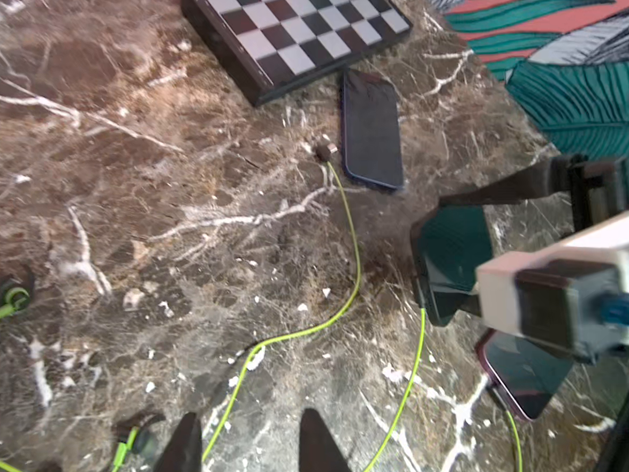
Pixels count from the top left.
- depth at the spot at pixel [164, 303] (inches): 10.1
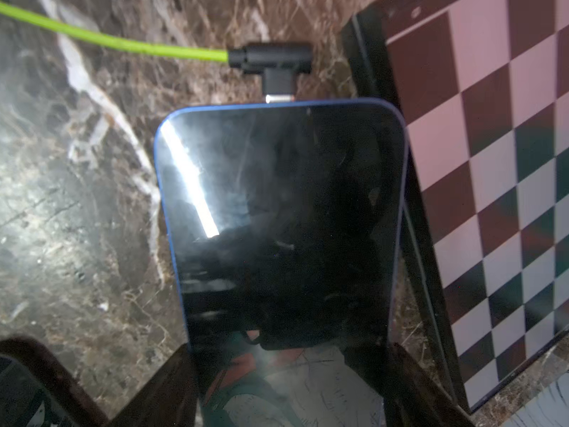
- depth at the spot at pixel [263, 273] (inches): 3.0
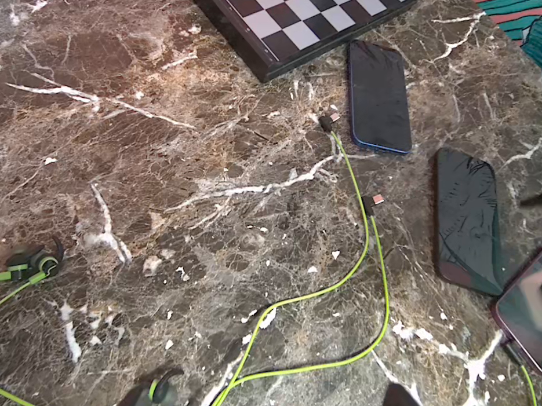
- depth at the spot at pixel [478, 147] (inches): 18.6
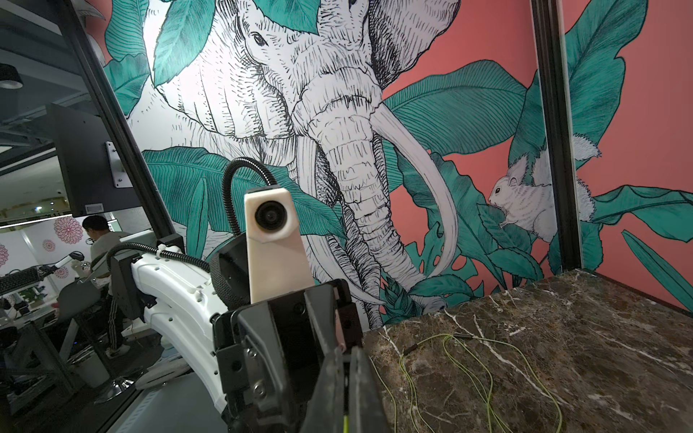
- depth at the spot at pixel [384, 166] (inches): 23.8
